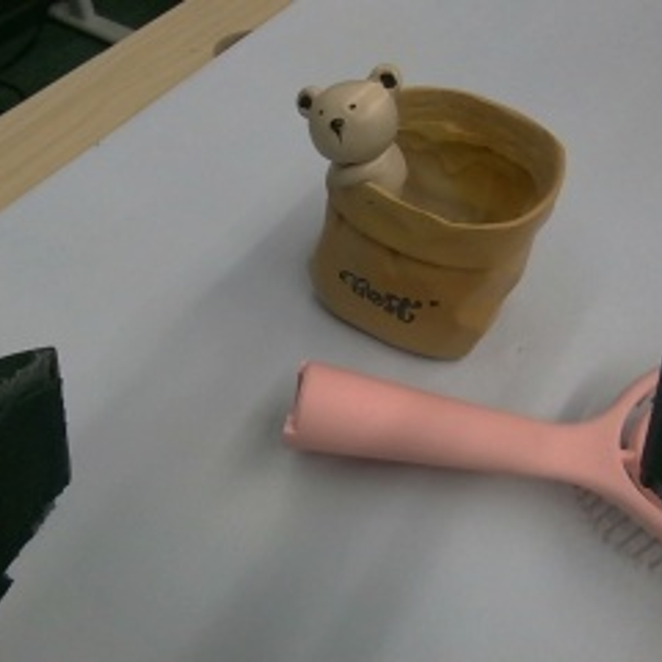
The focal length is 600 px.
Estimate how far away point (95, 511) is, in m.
0.211
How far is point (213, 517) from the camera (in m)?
0.210
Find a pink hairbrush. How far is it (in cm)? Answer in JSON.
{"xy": [359, 417], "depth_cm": 19.5}
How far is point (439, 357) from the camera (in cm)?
23.8
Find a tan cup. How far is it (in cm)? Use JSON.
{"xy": [420, 257], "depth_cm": 19.7}
